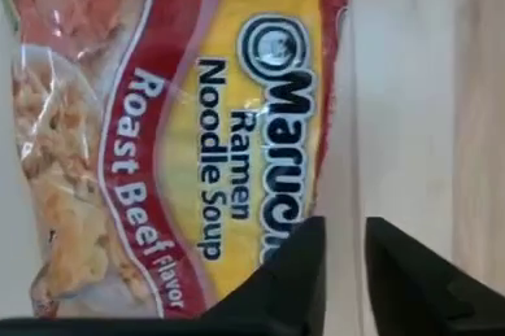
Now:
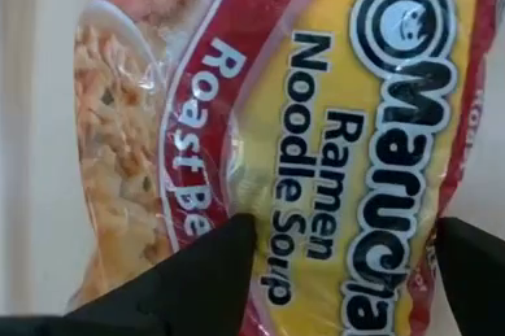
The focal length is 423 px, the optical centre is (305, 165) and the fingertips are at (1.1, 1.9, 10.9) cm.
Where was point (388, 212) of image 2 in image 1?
[283, 179]
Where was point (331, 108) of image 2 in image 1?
[233, 109]
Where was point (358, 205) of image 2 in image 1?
[262, 176]
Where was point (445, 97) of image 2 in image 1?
[310, 94]
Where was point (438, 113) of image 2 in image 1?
[306, 104]
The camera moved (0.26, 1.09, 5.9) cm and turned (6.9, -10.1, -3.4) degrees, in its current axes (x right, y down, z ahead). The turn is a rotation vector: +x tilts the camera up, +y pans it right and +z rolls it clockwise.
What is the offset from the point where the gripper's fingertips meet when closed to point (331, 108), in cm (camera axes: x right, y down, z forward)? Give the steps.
Match in image 1: (233, 109)
Lens distortion: small
Corrected for the turn = (233, 109) rotated by (-6.9, 10.1, 3.4) degrees = (310, 159)
Disparity in y = 159 - 108 = 51 px
Pixels from centre = 159 - 165 = -6 px
Depth = (focal length × move down - pixels from centre × move ahead) / disparity = (423 × 1.09 - (-6) × 5.9) / 51 = (461.07 - (-35.4)) / 51 = 496.47 / 51 = 9.7 cm
Right of the camera = (x - centre x) × depth / focal length = (331 - 305) × 9.7 / 423 = 0.6 cm
Down from the camera = (y - centre y) × depth / focal length = (108 - 165) × 9.7 / 423 = -1.3 cm
Offset = (right, down, depth) - fingertips = (0.6, -1.3, 9.7) - (1.1, 1.9, 10.9) = (-0.5, -3.2, -1.2) cm
Between the fingers? no
